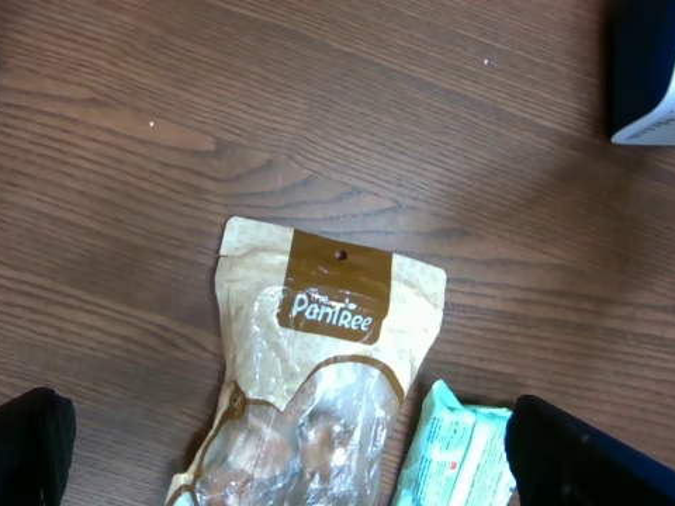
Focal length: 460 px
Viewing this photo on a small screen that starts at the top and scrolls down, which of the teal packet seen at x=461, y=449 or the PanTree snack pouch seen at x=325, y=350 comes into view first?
the PanTree snack pouch

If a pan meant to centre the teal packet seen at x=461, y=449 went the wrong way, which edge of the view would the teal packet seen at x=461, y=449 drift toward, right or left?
right

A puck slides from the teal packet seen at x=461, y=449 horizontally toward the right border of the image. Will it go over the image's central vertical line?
no

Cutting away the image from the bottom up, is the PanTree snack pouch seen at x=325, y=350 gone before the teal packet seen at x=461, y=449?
no

